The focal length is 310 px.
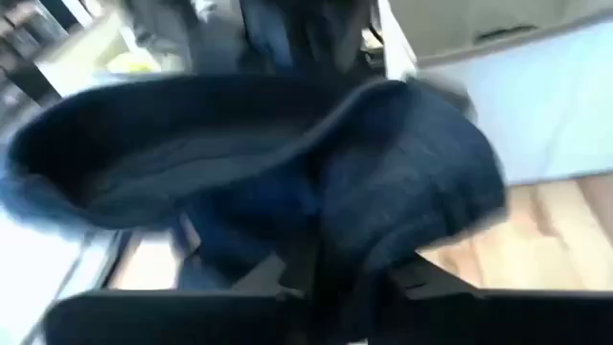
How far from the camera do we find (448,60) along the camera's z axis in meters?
0.262

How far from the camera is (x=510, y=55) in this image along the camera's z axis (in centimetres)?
25.3

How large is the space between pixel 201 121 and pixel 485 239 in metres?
0.350

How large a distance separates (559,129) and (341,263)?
0.338m

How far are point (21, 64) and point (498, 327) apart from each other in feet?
12.584

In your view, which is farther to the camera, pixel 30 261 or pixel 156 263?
pixel 30 261

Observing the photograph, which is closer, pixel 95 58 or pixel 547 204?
pixel 547 204

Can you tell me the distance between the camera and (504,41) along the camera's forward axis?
0.827 ft

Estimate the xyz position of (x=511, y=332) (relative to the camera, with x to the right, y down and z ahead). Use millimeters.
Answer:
(24, 19, 36)

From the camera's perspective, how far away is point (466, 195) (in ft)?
0.270

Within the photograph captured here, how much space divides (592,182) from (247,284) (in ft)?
1.509

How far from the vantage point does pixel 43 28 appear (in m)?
2.998

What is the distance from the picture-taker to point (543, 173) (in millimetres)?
361

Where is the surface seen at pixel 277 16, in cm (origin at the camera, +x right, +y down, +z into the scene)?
(-1.6, -8.0, 15.5)

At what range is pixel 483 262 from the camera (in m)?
0.341

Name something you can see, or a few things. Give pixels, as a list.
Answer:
- dark navy garment (288, 182)

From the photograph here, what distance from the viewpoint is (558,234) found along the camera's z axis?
0.337 m

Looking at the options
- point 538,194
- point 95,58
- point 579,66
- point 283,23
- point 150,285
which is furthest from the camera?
point 95,58
